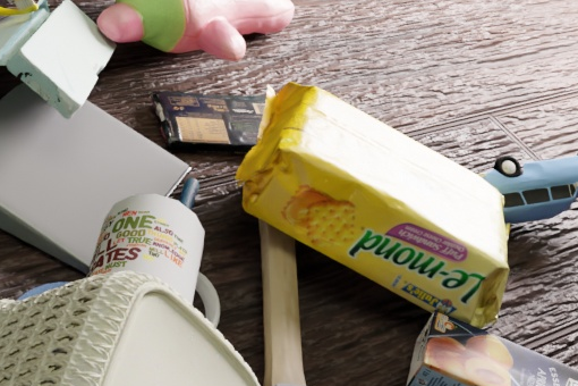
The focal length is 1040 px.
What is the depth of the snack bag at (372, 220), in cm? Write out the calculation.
Opposite edges: (258, 137), (509, 272)
Actual size ~ 23.3 cm
Size in the image = sqrt((509 - 258)**2 + (272 - 137)**2) = 285 px
Depth = focal length * actual size / size in the image = 1040 * 23.3 / 285 = 85.0 cm
